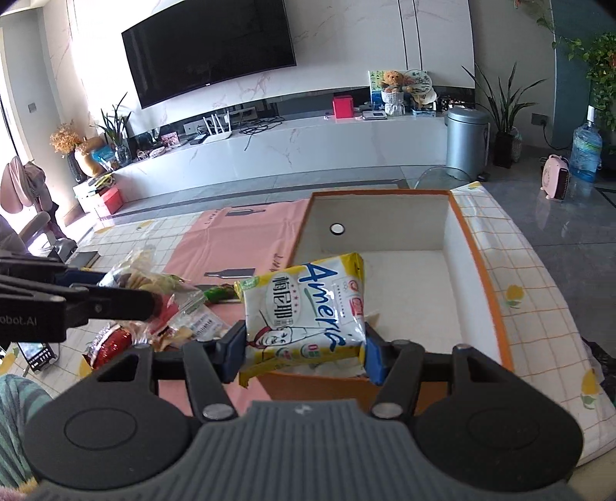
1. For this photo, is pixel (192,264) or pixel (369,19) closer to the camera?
pixel (192,264)
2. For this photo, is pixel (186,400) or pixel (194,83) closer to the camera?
pixel (186,400)
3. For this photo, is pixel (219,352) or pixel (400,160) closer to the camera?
pixel (219,352)
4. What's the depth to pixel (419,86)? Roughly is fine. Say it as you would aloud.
one hundred fifty centimetres
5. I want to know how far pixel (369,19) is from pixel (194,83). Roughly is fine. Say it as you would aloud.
one hundred twenty-four centimetres
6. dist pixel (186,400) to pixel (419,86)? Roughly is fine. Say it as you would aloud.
one hundred ninety-six centimetres
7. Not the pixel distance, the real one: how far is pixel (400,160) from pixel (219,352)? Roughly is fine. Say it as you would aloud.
one hundred eighty-four centimetres
